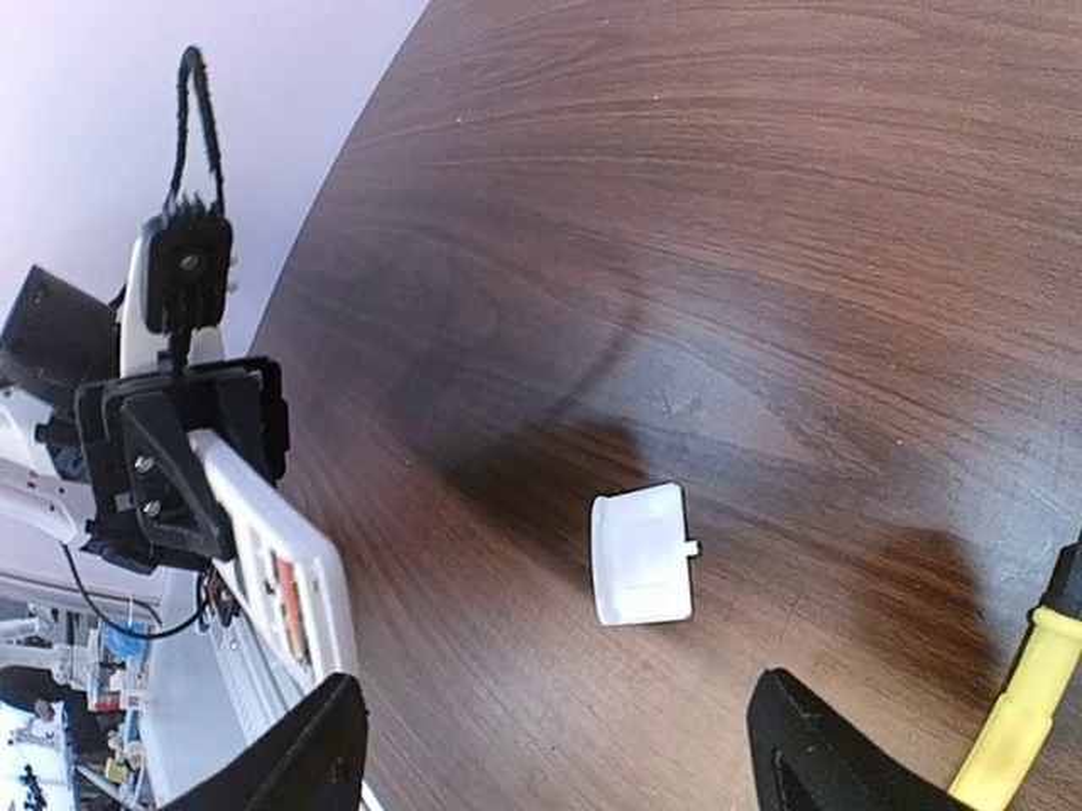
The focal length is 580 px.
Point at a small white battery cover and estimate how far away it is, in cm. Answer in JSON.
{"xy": [639, 548], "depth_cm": 20.1}
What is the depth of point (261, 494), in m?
0.160
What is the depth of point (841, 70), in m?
0.197
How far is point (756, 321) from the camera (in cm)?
19.9
